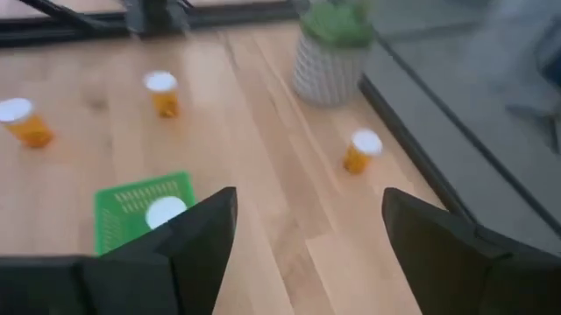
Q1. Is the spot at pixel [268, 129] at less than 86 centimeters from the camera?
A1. Yes

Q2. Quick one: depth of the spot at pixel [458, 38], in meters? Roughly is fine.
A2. 2.57 meters

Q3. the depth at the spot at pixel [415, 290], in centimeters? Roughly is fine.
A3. 8 centimeters

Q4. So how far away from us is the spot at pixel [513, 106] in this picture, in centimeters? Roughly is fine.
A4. 210 centimeters

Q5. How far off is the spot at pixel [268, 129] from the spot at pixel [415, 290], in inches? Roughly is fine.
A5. 17 inches

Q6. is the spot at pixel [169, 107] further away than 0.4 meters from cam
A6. Yes

